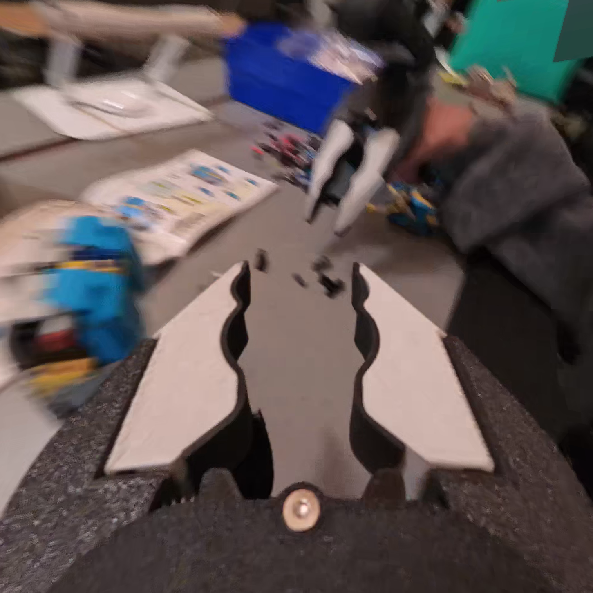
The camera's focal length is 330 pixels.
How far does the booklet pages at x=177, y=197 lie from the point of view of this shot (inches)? 14.5 inches
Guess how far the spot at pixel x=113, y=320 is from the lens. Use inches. 5.5 inches
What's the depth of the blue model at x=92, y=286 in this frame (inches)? 5.6 inches
